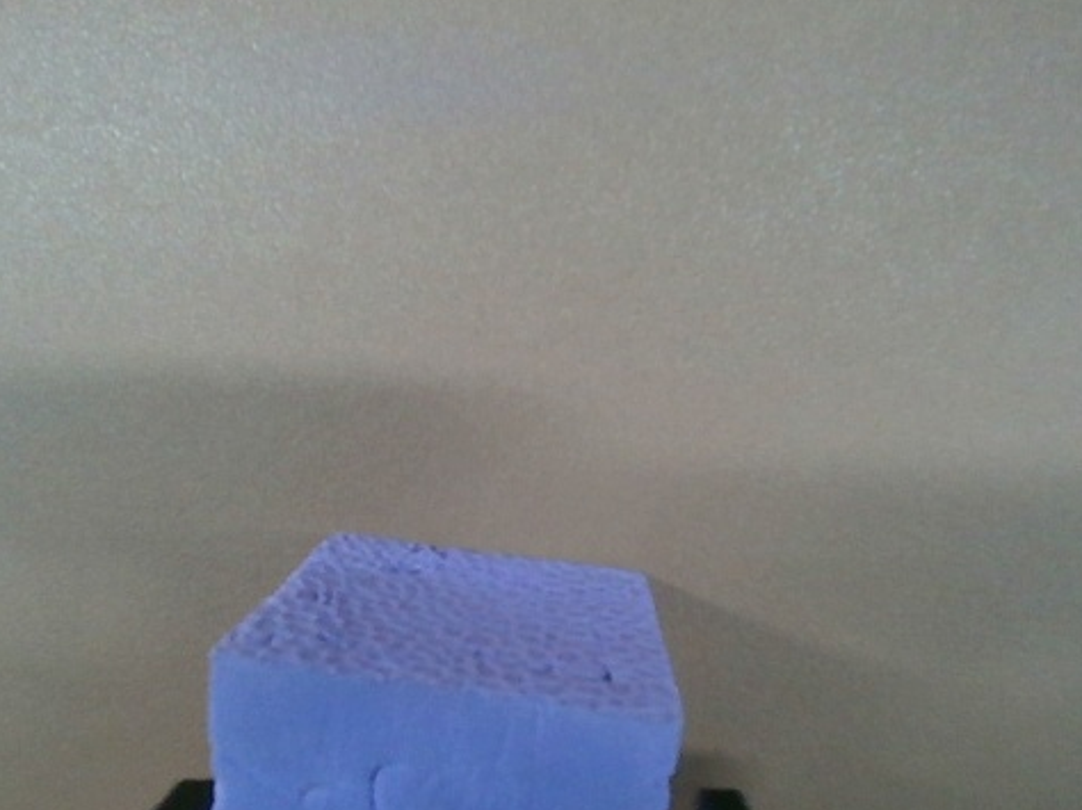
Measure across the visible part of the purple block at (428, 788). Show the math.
Actual size ~ 5.4 cm
Edges: (217, 788), (667, 788)
Size in the image = 667 - 217 = 450 px
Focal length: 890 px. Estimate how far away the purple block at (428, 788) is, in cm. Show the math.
Distance from the camera = focal length * actual size / size in the image = 890 * 5.4 / 450 = 10.7 cm
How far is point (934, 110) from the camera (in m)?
0.143
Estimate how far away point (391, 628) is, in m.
0.119
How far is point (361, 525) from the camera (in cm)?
16.2
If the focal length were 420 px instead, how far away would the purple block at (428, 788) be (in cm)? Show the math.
Distance from the camera = focal length * actual size / size in the image = 420 * 5.4 / 450 = 5.0 cm
